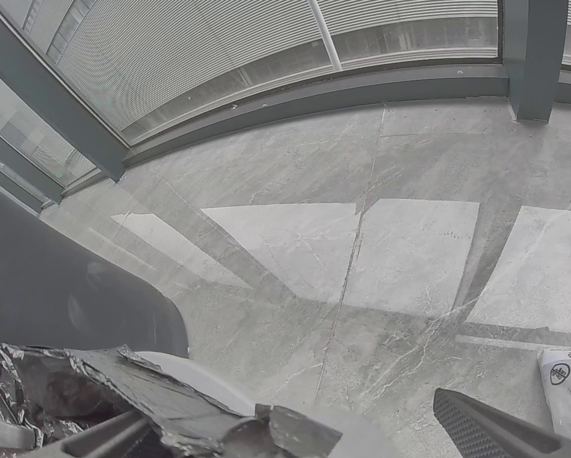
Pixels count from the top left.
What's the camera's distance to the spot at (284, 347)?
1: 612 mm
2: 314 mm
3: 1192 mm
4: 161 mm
2
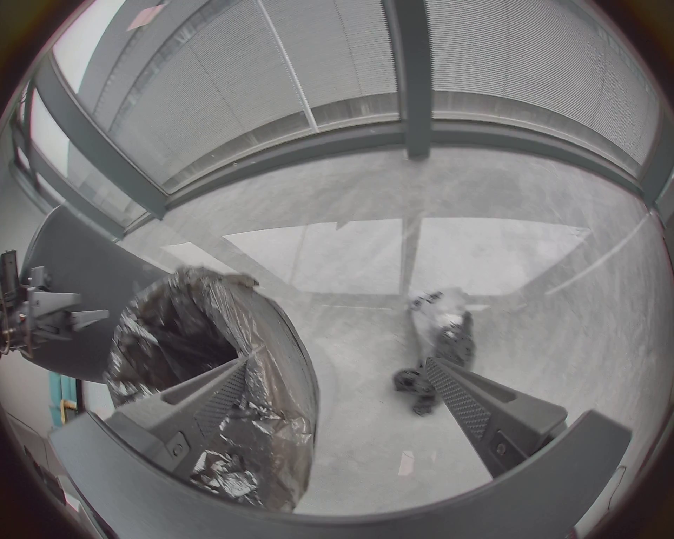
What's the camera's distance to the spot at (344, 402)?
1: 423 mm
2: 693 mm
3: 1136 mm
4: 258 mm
4
